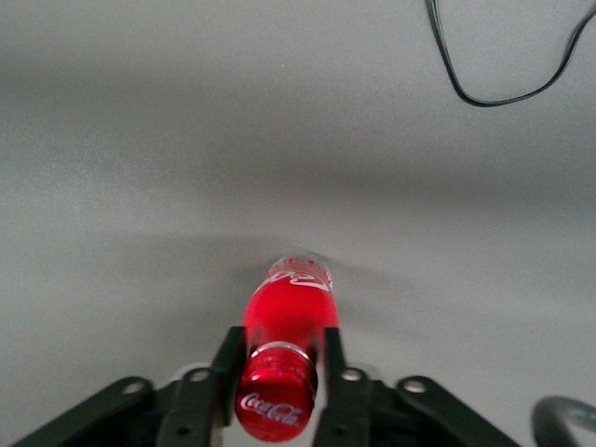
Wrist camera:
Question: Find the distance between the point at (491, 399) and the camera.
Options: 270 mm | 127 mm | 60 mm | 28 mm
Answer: 270 mm

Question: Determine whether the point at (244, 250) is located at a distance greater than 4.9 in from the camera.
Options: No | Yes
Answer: Yes

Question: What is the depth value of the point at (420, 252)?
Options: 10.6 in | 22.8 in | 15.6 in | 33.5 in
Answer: 10.6 in

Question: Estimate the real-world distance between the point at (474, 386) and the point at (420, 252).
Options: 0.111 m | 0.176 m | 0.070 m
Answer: 0.111 m

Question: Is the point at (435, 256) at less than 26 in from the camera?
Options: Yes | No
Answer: Yes

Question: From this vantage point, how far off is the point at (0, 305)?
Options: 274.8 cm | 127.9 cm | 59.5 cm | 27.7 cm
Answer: 27.7 cm

